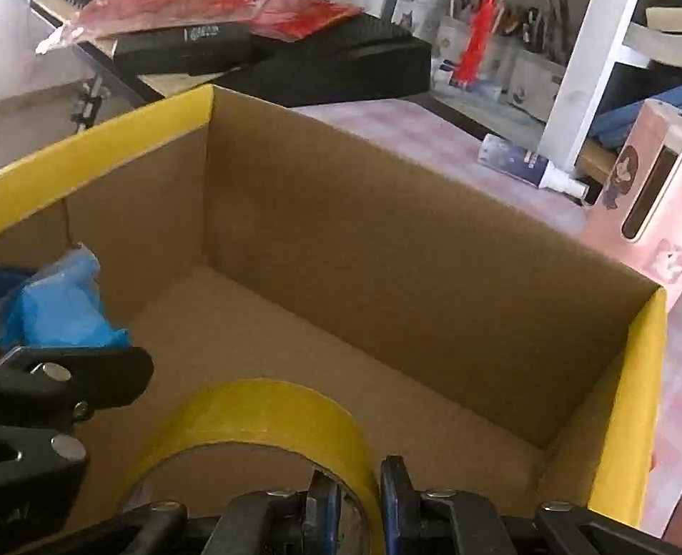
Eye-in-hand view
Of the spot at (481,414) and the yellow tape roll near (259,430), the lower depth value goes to the yellow tape roll near (259,430).
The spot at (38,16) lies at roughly 0.890 m from the camera.
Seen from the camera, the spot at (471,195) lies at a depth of 0.222 m.
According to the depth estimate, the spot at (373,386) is 0.275 m from the camera.
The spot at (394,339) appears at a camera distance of 0.277 m.
